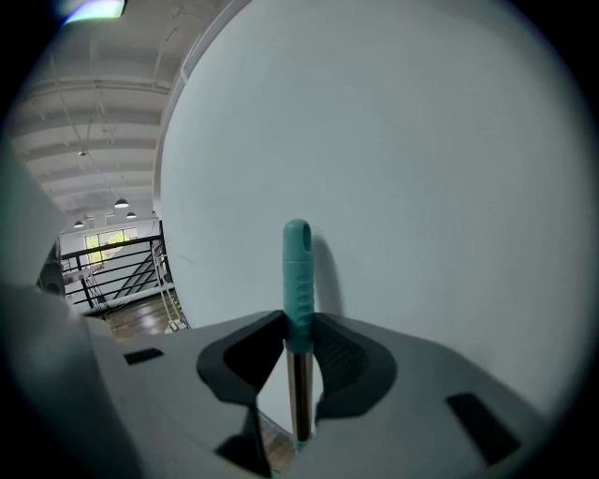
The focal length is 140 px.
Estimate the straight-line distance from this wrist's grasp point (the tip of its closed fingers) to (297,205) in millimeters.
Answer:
82

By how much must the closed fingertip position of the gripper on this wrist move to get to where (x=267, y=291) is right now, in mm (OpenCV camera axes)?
(-31, 7, 49)

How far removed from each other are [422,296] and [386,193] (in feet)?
0.220

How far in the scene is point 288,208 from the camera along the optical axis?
0.392 feet

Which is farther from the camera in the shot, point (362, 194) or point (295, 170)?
point (295, 170)

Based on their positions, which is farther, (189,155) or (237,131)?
(189,155)

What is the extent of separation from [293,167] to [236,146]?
111mm

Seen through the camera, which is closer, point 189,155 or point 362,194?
point 362,194

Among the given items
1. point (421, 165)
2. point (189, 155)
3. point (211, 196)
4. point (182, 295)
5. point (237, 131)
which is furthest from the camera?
point (182, 295)

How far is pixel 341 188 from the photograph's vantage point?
9.0 centimetres

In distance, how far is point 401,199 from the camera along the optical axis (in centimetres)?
7.0

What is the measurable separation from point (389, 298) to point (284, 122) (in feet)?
0.549

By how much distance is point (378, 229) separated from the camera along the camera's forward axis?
0.080 meters

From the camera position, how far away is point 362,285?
0.297ft

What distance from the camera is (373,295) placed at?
0.283 feet

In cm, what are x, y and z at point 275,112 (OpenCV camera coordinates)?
(-2.5, -12.8, 11.3)

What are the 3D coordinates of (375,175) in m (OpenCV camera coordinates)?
(0.046, -0.039, 0.076)

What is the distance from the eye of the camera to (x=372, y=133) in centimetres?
7.1

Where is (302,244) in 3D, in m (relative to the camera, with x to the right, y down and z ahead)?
(0.002, 0.003, 0.102)

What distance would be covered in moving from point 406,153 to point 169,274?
6.004ft

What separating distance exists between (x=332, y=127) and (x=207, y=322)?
0.628 meters

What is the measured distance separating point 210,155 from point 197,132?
155 millimetres

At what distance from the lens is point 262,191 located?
0.448ft

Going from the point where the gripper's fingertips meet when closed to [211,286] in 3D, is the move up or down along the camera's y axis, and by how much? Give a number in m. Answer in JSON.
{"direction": "down", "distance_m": 0.055}

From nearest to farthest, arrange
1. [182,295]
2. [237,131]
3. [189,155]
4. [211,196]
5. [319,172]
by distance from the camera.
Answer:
[319,172], [237,131], [211,196], [189,155], [182,295]

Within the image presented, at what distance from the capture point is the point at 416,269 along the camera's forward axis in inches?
2.71

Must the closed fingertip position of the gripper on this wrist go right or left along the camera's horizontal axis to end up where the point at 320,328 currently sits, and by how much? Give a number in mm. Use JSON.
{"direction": "right", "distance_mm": 21}
